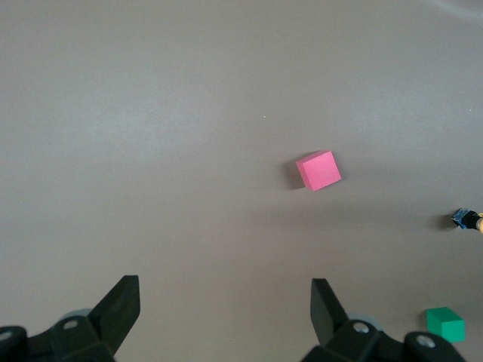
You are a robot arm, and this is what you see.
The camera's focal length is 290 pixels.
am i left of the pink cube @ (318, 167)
Yes
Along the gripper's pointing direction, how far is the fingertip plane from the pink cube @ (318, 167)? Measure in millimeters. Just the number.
399
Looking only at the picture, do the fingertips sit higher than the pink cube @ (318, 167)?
No
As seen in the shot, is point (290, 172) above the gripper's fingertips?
Yes
